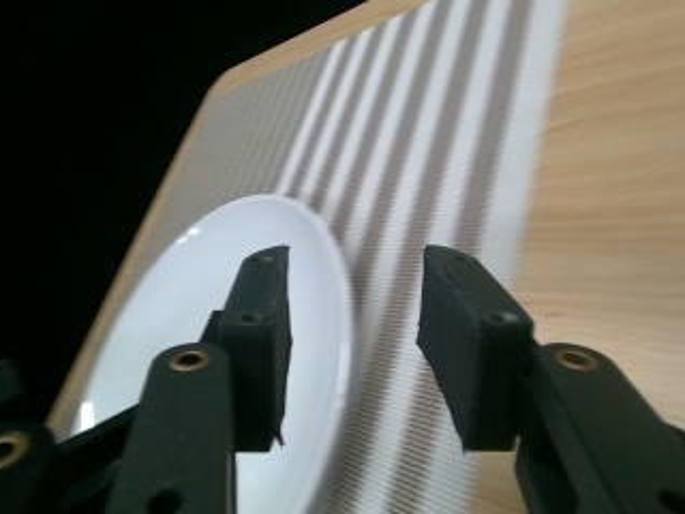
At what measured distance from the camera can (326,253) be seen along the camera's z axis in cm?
19.3

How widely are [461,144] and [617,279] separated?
8.6cm

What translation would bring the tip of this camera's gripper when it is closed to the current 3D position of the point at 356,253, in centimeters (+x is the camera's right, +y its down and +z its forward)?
(0.3, -0.8, 9.5)

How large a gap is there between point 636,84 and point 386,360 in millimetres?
127

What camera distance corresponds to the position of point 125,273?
1.221 feet

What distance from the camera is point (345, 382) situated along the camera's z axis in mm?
160

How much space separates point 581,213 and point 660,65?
0.188 ft

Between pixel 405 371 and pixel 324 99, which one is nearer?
pixel 405 371

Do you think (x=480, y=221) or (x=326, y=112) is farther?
(x=326, y=112)

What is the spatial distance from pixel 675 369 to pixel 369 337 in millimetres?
96

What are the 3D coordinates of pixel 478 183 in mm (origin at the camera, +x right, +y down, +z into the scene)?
(52, -29, 183)

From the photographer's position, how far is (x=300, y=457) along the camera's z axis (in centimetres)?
17.6

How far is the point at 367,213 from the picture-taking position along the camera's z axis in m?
0.215

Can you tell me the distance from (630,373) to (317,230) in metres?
0.124

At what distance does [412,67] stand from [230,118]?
7.19 inches

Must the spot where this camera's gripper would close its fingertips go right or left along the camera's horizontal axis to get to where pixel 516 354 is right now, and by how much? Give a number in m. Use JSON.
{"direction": "right", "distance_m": 0.023}

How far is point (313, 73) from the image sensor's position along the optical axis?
12.33 inches

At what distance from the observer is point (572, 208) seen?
154mm

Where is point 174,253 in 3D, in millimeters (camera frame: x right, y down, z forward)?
(-105, -2, 286)

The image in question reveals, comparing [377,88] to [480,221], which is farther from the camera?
[377,88]

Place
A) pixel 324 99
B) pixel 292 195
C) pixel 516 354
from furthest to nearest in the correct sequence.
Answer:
1. pixel 324 99
2. pixel 292 195
3. pixel 516 354

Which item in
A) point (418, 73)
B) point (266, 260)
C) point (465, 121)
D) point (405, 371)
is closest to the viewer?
point (266, 260)

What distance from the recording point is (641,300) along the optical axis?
0.425ft

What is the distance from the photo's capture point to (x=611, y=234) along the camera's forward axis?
0.142 m

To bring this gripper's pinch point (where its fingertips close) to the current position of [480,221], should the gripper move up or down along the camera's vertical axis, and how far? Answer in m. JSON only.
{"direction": "up", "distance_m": 0.019}

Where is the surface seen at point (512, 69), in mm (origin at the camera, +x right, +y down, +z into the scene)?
(71, -78, 198)

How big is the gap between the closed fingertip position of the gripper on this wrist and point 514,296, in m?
0.066
